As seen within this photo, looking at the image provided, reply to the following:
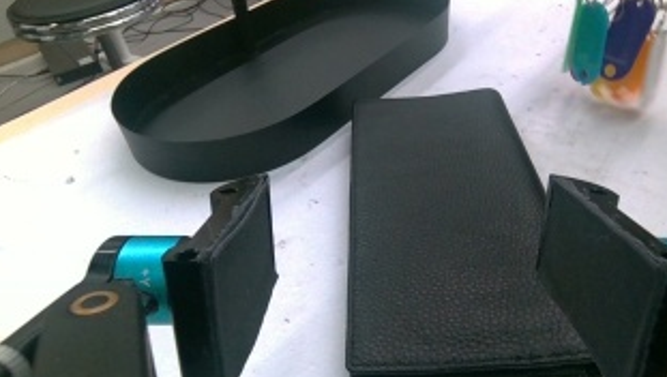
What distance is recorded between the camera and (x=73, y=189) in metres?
0.300

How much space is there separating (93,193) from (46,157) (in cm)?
6.9

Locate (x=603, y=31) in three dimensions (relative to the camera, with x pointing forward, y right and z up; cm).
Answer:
(26.4, 15.9, 9.3)

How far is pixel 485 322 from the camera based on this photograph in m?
0.170

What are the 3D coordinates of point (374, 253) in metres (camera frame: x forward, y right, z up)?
(0.202, 0.018, -0.029)

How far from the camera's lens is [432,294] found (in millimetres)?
183

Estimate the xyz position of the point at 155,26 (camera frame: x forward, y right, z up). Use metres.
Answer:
(2.370, -0.866, 0.792)

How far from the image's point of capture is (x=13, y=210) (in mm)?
292

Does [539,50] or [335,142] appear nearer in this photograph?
[335,142]

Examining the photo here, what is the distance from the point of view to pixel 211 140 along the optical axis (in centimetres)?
26.6

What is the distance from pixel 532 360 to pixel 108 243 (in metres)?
0.140

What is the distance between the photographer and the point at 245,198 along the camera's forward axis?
0.097m

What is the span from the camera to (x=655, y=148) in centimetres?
25.5

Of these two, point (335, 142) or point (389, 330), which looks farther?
point (335, 142)

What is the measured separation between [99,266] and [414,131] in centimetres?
20.9

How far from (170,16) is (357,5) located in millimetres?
2278

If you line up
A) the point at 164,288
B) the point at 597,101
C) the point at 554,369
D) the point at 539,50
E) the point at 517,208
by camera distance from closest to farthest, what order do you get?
the point at 164,288, the point at 554,369, the point at 517,208, the point at 597,101, the point at 539,50

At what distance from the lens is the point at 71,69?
1.992 metres

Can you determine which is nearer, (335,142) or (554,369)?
(554,369)

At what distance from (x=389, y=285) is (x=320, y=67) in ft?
0.785

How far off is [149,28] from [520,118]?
7.861ft

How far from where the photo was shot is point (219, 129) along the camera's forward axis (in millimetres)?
329

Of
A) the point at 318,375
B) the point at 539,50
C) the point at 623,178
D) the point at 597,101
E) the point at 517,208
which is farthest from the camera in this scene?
the point at 539,50
